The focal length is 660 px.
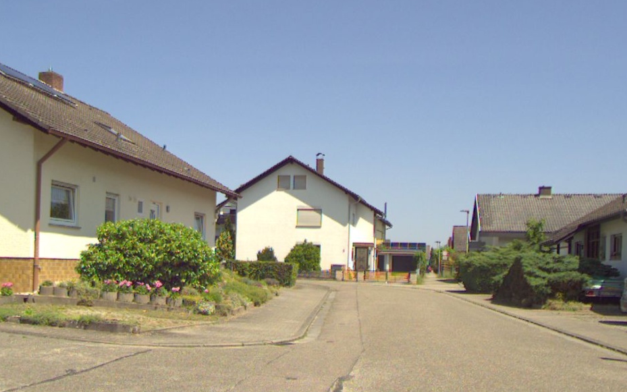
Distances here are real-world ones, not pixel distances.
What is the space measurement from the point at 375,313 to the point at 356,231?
135 ft

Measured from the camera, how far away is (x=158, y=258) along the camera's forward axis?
16261 millimetres

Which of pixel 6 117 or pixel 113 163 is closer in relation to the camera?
pixel 6 117

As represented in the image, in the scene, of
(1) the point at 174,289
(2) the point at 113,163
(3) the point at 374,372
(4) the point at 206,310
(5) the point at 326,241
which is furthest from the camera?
(5) the point at 326,241

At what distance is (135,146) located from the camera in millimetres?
21325

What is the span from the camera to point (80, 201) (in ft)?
60.1

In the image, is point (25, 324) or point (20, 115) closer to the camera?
point (25, 324)

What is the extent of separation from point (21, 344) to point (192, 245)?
7807 mm

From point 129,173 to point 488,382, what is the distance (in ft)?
51.9

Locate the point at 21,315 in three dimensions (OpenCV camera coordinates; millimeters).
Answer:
(-5648, 2198, 12025)

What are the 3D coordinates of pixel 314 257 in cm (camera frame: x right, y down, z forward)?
(-8, 459, 5193)

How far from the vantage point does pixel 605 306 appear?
911 inches

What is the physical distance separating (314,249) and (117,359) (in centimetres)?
4386

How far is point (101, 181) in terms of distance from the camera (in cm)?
1950

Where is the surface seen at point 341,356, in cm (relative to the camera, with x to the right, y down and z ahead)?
(38, 222, 963)

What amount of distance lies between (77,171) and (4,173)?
8.03ft

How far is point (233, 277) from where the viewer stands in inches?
828

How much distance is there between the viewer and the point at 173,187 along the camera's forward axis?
25134mm

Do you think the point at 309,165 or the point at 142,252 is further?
the point at 309,165

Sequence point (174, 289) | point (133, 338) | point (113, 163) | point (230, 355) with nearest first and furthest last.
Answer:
1. point (230, 355)
2. point (133, 338)
3. point (174, 289)
4. point (113, 163)

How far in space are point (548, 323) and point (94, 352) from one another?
12.5 metres

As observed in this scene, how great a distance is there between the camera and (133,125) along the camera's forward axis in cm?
3020

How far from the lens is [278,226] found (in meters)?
54.7
